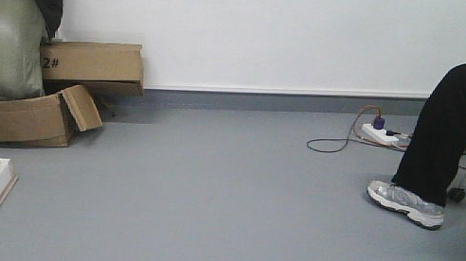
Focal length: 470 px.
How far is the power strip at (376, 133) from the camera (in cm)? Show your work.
Real span ≈ 18.8 cm
Edge pixels: (362, 128), (397, 142)
Span in pixels = √((397 − 362)² + (142 − 128)²) = 38 px
Depth = focal length × real span ÷ span in pixels = 470 × 18.8 ÷ 38 = 232.5 cm
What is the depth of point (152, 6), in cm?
244.1
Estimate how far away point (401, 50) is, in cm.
250.0
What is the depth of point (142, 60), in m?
2.37
